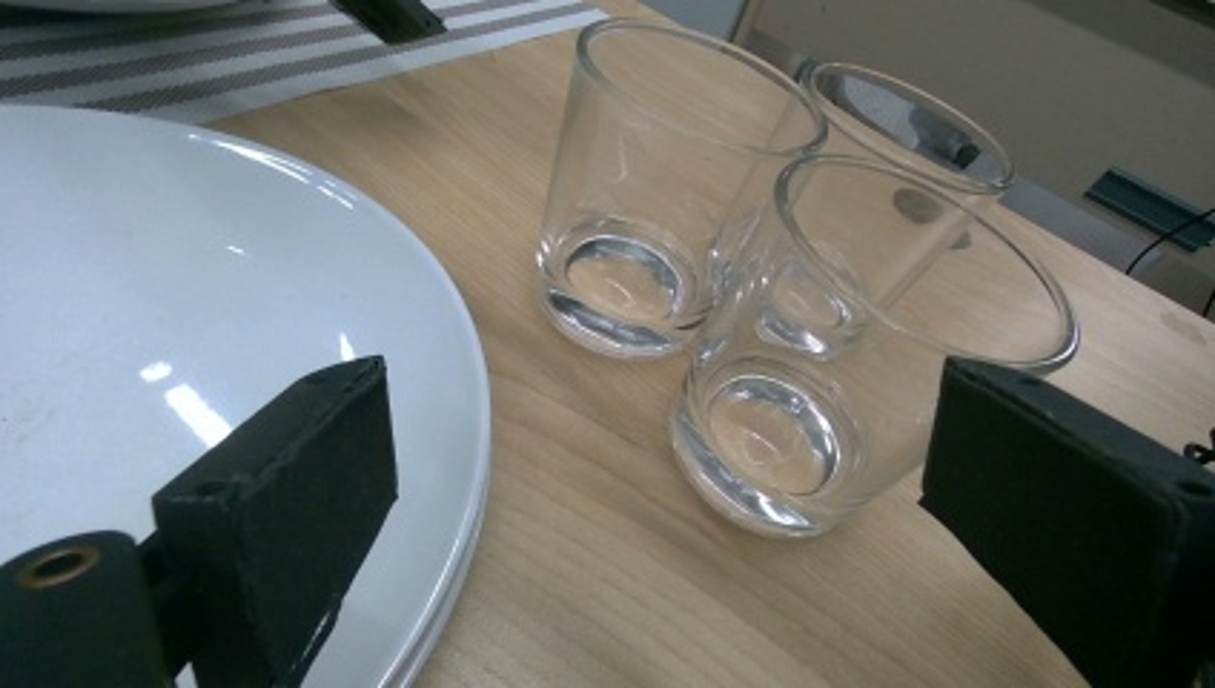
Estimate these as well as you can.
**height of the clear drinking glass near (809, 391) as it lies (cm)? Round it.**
8 cm

